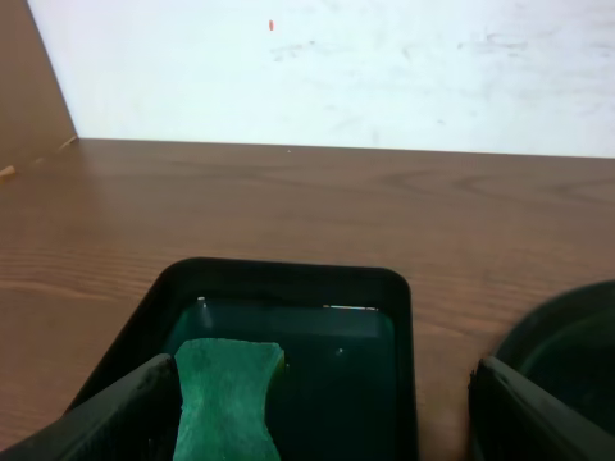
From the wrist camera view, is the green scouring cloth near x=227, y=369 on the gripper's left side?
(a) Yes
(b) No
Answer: (a) Yes
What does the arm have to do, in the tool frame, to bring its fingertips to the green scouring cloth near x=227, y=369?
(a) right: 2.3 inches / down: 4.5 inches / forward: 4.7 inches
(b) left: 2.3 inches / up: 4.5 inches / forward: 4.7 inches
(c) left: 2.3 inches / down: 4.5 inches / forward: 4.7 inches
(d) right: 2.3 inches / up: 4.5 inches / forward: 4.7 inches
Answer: (c) left: 2.3 inches / down: 4.5 inches / forward: 4.7 inches
